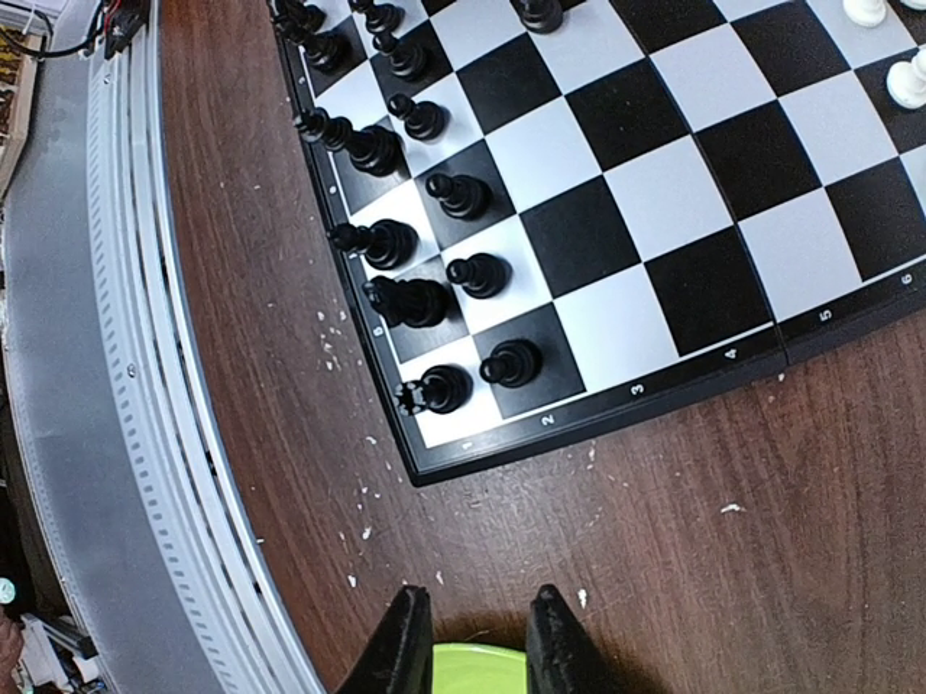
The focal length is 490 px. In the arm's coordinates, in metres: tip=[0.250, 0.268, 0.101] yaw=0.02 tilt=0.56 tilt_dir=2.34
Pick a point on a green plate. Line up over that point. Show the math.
Green plate: pixel (468, 668)
Spot straight below the gripper: (574, 485)
Error right in the picture ≈ -0.045 m
Error up in the picture ≈ -0.096 m
Picture right, in the arm's axes = (cos(yaw), sin(yaw)) = (cos(0.02), sin(0.02)) = (1.000, 0.020)
Picture up, in the arm's axes = (-sin(yaw), cos(yaw)) = (-0.020, 1.000)
Move = error right * picture right + error up * picture up = -0.045 * (1.000, 0.020) + (-0.096) * (-0.020, 1.000) = (-0.043, -0.097) m
Goal = tip + move = (0.250, 0.268) + (-0.043, -0.097) = (0.207, 0.171) m
Distance to move = sqrt((-0.043)^2 + (-0.097)^2) = 0.106 m
Lined up before the move (within 0.02 m)? 0.106 >= 0.02, so no
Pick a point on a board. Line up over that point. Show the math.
Board: pixel (702, 166)
Spot straight below the gripper: (574, 485)
Error right in the picture ≈ 0.048 m
Error up in the picture ≈ 0.108 m
Picture right, in the arm's axes = (cos(yaw), sin(yaw)) = (cos(0.02), sin(0.02)) = (1.000, 0.020)
Picture up, in the arm's axes = (-sin(yaw), cos(yaw)) = (-0.020, 1.000)
Move = error right * picture right + error up * picture up = 0.048 * (1.000, 0.020) + 0.108 * (-0.020, 1.000) = (0.046, 0.109) m
Goal = tip + move = (0.250, 0.268) + (0.046, 0.109) = (0.296, 0.377) m
Distance to move = sqrt(0.046^2 + 0.109^2) = 0.118 m
Lined up before the move (within 0.02 m)? 0.118 >= 0.02, so no
